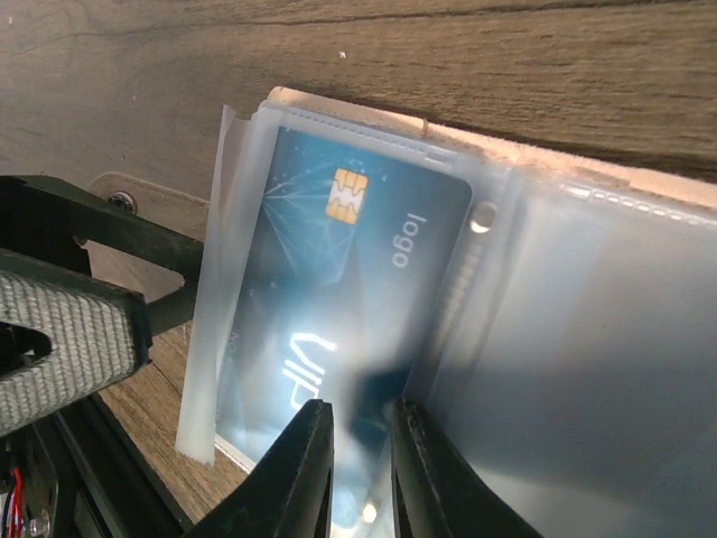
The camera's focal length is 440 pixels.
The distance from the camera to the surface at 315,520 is 0.079 meters.
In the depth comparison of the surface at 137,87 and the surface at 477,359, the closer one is the surface at 477,359.
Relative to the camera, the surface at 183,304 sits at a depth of 0.129 meters.
